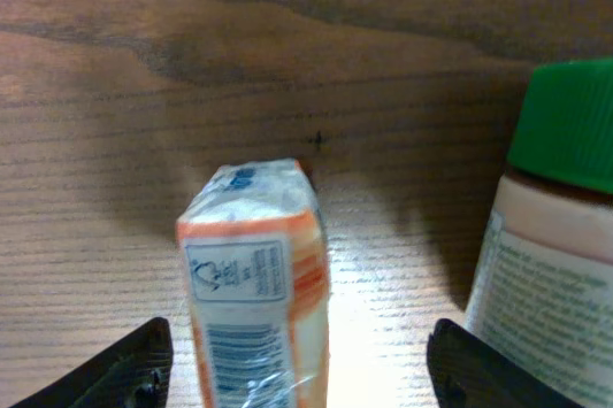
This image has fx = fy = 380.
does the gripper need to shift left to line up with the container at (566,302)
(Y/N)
N

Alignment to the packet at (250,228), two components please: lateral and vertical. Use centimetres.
0.8 cm to the left and 3.9 cm up

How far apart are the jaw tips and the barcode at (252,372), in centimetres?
approximately 2.2 cm

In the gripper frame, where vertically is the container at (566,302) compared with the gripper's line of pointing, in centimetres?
2.6 cm up

